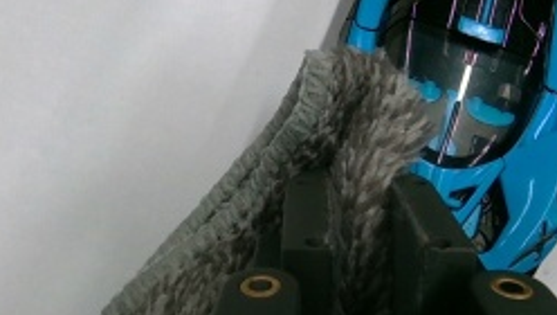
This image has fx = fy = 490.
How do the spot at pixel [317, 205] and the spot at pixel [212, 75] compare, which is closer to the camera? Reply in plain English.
Of the spot at pixel [317, 205] and the spot at pixel [212, 75], the shallower in depth is the spot at pixel [317, 205].

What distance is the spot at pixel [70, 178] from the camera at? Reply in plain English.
From the lens, the spot at pixel [70, 178] is about 135 mm away.

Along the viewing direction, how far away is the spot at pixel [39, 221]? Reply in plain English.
The depth of the spot at pixel [39, 221] is 130 mm.

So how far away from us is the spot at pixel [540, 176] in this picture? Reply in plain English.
The camera sees the spot at pixel [540, 176] at a depth of 112 mm.

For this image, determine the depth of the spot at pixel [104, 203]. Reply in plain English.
Relative to the camera, the spot at pixel [104, 203] sits at a depth of 132 mm.

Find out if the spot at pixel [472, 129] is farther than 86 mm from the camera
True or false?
True.

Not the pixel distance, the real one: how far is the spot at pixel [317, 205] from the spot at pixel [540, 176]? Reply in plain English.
The real-world distance between the spot at pixel [317, 205] and the spot at pixel [540, 176] is approximately 63 mm.

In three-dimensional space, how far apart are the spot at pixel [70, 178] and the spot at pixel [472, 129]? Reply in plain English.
The actual distance between the spot at pixel [70, 178] and the spot at pixel [472, 129] is close to 105 mm.

